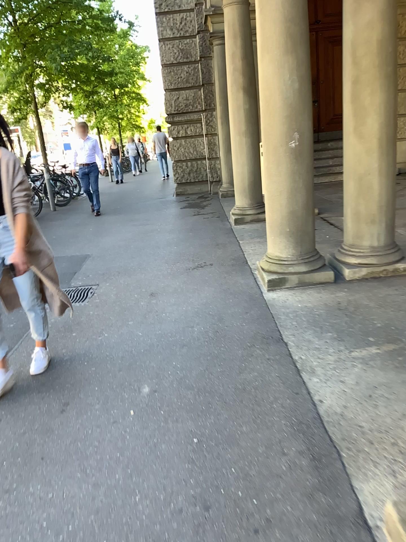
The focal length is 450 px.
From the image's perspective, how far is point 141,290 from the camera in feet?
14.1

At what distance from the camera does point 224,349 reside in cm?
292

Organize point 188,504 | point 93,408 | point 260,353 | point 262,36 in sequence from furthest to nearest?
1. point 262,36
2. point 260,353
3. point 93,408
4. point 188,504

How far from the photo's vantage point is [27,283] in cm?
293

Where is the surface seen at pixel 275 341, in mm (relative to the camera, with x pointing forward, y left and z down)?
(2938, -461, 463)

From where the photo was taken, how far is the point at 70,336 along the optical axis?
3.44m

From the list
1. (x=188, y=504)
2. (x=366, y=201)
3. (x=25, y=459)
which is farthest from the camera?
(x=366, y=201)

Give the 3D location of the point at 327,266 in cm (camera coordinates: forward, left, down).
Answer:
(385, -105, -2)

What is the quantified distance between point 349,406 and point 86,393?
4.67 ft

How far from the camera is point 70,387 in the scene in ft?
8.75

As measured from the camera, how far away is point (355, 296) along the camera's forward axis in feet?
11.4

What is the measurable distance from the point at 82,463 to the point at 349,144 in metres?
3.12

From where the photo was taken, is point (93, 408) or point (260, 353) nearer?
point (93, 408)

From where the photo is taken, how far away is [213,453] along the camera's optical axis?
1.98 m

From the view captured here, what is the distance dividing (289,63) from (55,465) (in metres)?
3.09

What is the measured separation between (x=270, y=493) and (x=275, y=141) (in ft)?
8.71

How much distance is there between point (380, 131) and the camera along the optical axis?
352 centimetres

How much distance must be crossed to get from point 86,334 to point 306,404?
1864 millimetres

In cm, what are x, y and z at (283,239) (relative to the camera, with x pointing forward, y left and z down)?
(384, -67, -26)

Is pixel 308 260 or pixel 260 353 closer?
pixel 260 353

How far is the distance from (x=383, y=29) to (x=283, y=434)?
3004 millimetres

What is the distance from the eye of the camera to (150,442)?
82.8 inches

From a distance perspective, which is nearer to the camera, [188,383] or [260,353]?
[188,383]
